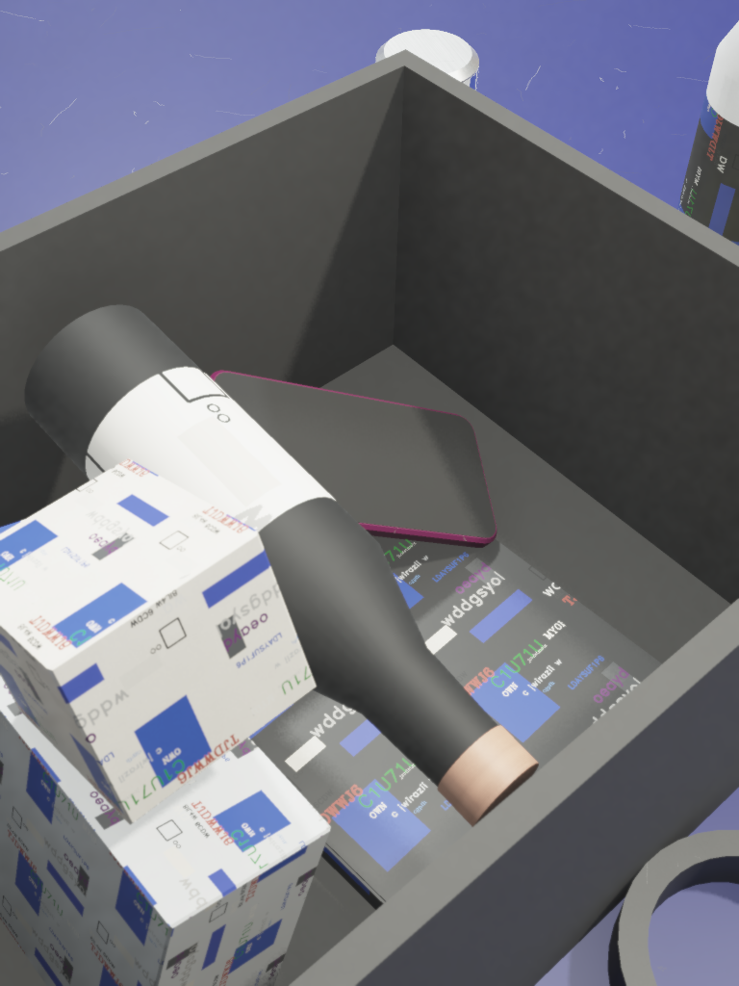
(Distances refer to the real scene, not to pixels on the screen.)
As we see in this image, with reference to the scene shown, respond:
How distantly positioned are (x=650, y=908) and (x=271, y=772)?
0.156 m

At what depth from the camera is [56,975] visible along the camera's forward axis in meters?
0.419

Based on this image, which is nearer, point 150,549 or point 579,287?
point 150,549

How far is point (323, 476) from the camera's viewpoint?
1.709 feet

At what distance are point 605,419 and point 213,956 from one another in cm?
30.1

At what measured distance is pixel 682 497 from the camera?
0.551 m

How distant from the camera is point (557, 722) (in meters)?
0.506

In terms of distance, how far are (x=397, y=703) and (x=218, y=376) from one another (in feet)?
0.584

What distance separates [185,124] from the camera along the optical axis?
817 millimetres

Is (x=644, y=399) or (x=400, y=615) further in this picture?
(x=644, y=399)

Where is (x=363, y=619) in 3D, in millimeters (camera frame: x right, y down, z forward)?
(-2, 42, 408)

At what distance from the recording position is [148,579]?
327 mm

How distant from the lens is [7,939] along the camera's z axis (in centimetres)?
45.7

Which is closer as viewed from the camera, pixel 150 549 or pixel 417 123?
pixel 150 549

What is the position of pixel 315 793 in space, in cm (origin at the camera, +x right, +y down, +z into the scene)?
(-2.1, 11.8, 48.3)

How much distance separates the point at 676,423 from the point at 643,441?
0.026 m

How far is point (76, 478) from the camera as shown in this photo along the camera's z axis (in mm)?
562
